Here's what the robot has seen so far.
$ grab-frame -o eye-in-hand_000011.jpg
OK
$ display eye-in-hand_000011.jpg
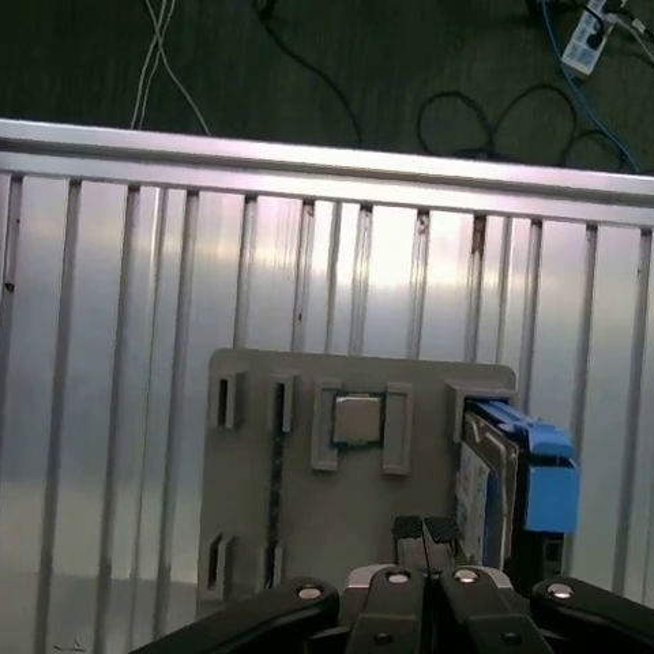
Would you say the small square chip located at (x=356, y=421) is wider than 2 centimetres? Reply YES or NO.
YES
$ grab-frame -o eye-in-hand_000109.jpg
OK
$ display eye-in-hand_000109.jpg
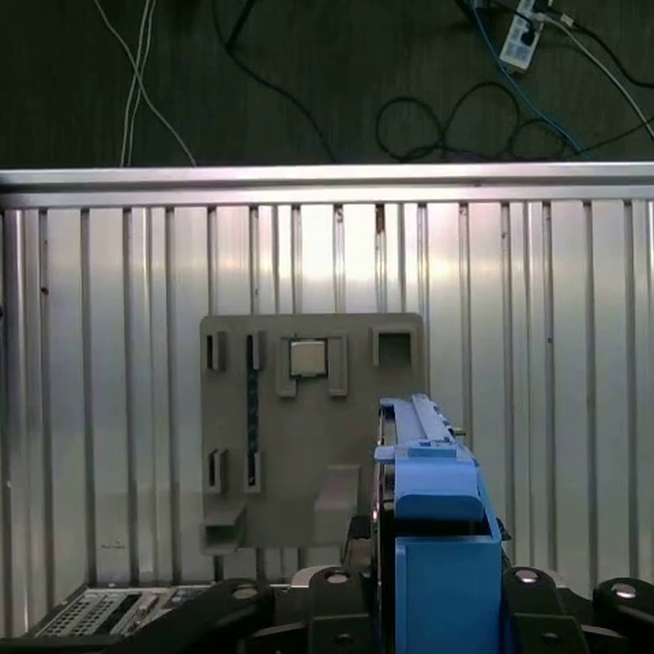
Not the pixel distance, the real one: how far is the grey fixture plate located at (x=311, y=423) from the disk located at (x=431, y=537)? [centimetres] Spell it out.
Forty centimetres
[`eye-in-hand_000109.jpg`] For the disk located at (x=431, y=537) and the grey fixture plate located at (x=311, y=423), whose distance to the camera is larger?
The grey fixture plate
